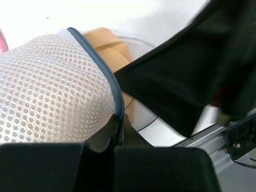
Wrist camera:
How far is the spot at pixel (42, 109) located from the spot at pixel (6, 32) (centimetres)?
19.6 cm
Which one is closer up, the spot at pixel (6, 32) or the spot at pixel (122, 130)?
the spot at pixel (122, 130)
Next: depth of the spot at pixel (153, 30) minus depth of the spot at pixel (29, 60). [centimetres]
18.4 cm
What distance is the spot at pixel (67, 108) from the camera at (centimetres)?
11.1 cm
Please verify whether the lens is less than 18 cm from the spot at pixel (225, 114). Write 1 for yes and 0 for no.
1
